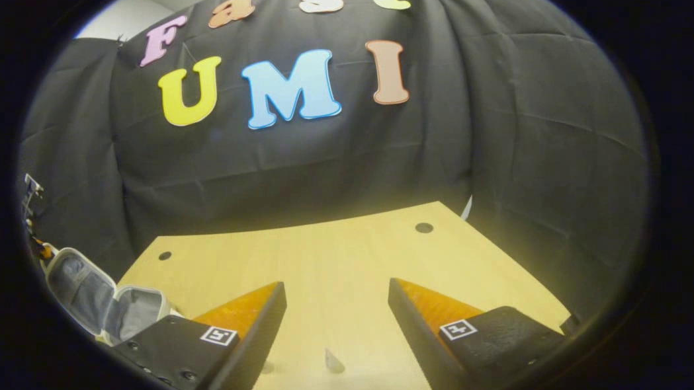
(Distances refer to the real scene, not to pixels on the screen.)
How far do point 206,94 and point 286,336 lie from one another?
0.880 m

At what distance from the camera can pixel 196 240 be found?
0.519 meters

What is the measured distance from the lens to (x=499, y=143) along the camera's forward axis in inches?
23.81

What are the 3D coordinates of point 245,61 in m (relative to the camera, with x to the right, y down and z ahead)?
(-0.379, -0.573, 0.582)

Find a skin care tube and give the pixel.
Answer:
(333, 361)

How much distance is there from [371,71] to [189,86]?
728 millimetres

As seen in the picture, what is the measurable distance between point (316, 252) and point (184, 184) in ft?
2.008

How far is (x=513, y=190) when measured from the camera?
579 mm

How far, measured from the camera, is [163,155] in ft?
1.962

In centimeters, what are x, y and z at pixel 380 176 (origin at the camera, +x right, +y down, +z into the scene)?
(11.8, -7.3, 74.6)

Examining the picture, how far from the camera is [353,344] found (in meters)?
0.255

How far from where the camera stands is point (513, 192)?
57.7 centimetres

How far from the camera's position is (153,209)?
2.071 ft

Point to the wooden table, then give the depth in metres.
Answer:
(319, 260), 0.461 metres

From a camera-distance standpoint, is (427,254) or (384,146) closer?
(427,254)

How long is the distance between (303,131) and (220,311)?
669 mm

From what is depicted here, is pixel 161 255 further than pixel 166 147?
No

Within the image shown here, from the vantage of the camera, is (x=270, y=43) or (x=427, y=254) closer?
(x=427, y=254)

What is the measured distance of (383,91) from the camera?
67.5cm
